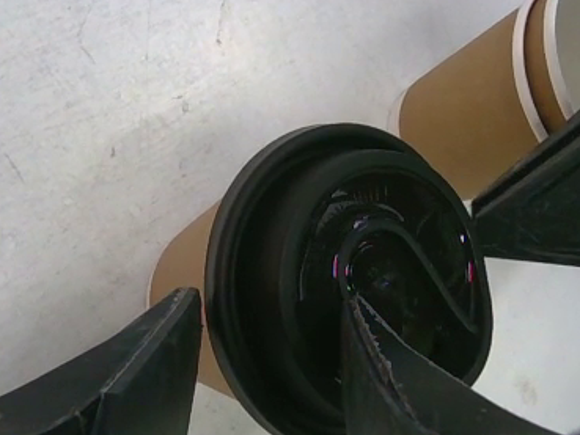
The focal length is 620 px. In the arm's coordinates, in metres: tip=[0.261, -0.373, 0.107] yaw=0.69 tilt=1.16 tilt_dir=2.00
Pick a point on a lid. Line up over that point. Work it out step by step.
Lid: pixel (305, 308)
Where the gripper would land: (266, 307)
Offset right in the image ≈ 0.006 m
Offset up in the image ≈ 0.000 m
Image right, in the arm's axes = (cos(yaw), sin(yaw)) = (cos(0.69), sin(0.69)) = (0.771, 0.637)
Image up, in the arm's axes = (-sin(yaw), cos(yaw)) = (-0.637, 0.771)
Move = offset right * image right + offset up * image up = 0.006 * (0.771, 0.637) + 0.000 * (-0.637, 0.771) = (0.005, 0.004) m
New position = tip + move = (0.261, -0.373) + (0.005, 0.004) = (0.266, -0.369) m
Length of the move = sqrt(0.005^2 + 0.004^2) = 0.006 m
Lined up to begin with (within 0.02 m)? 0.006 < 0.02, so yes
